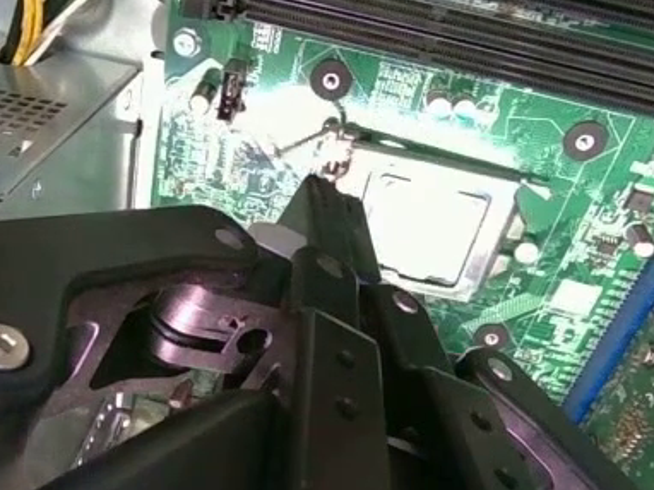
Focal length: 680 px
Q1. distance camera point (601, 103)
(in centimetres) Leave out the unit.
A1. 19.2

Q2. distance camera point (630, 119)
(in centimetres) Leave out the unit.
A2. 19.7

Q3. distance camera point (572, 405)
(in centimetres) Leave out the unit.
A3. 24.4

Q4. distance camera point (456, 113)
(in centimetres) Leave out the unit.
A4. 20.0

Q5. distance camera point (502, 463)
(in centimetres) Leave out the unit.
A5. 8.8

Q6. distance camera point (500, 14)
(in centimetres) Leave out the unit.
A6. 18.4

